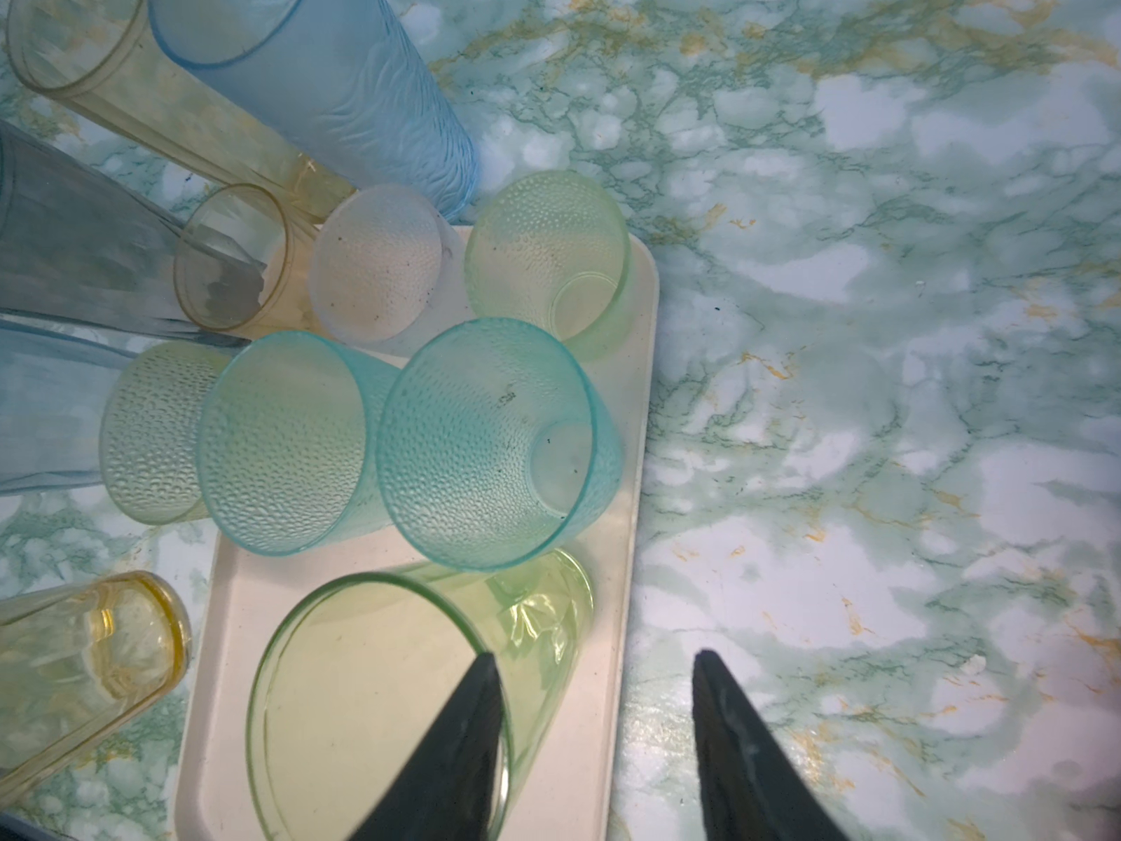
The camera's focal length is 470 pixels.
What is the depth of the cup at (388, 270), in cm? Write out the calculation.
Real span ~ 7.6 cm
Edge pixels: (316, 315), (454, 230)
Span in pixels = sqrt((454 - 316)**2 + (315 - 230)**2) = 162 px
Distance = focal length * real span / span in pixels = 470 * 7.6 / 162 = 22.0 cm
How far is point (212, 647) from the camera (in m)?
0.30
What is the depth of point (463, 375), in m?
0.16
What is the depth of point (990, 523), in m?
0.22
